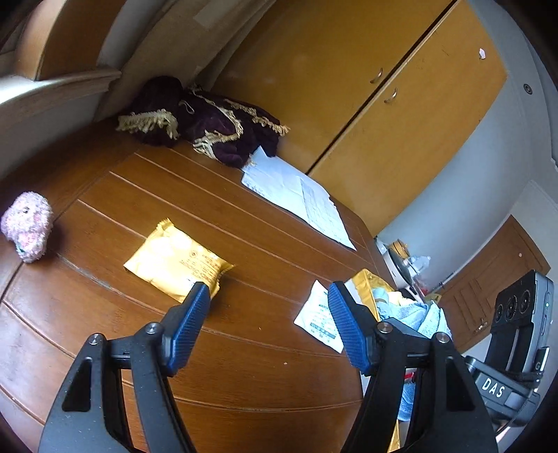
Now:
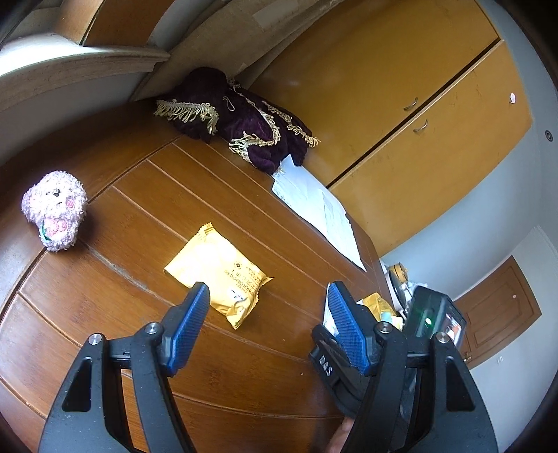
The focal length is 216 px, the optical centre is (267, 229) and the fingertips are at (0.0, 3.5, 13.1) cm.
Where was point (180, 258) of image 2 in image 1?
[137, 254]
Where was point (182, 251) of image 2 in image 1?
[140, 248]
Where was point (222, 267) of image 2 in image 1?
[176, 258]
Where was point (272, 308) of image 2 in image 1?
[244, 297]
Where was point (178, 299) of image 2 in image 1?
[139, 293]
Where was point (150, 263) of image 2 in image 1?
[113, 263]
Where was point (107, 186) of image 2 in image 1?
[74, 201]
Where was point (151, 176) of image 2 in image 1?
[113, 185]
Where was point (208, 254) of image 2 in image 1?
[163, 247]
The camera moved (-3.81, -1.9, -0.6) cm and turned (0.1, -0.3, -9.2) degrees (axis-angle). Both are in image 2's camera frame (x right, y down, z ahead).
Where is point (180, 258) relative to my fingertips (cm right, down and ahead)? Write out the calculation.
In image 1: (137, 254)
Lens distortion: too large to triangulate
Estimated depth ≈ 15.7 cm
Right of the camera ≈ -6.7 cm
Down from the camera ≈ 2.2 cm
From the fingertips = (right, down, depth) - fingertips = (-6.7, 2.2, 15.7) - (0.0, 3.5, 13.1) = (-6.7, -1.3, 2.6) cm
Would closing now pinch that exact spot? no
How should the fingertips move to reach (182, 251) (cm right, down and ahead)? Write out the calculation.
In image 1: (140, 248)
Lens distortion: too large to triangulate
Estimated depth ≈ 16.2 cm
Right of the camera ≈ -6.8 cm
Down from the camera ≈ 1.8 cm
From the fingertips = (right, down, depth) - fingertips = (-6.8, 1.8, 16.2) - (0.0, 3.5, 13.1) = (-6.8, -1.7, 3.1) cm
Would closing now pinch that exact spot? no
